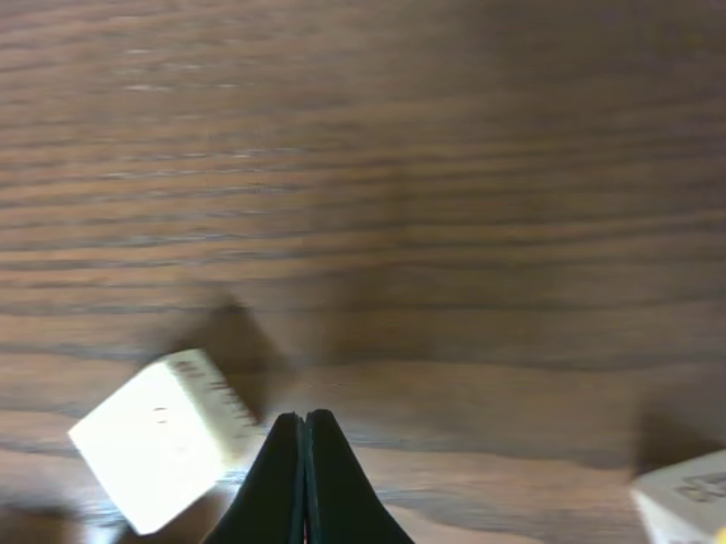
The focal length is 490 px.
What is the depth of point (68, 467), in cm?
14.5
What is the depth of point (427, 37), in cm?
14.8
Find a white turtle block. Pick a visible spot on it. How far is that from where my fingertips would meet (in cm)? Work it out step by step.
Where the fingertips would meet: at (296, 449), depth ≈ 9.5 cm
White turtle block: at (162, 437), depth ≈ 11.2 cm
Forward = object depth - fingertip depth = 11.2 - 9.5 = 1.7 cm
Right of the fingertips ≈ -3.1 cm
Down from the fingertips ≈ 0.4 cm
Straight-line distance = √(forward² + right² + down²) = √(1.7² + (-3.1)² + 0.4²) = 3.6 cm
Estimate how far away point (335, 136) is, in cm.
14.7
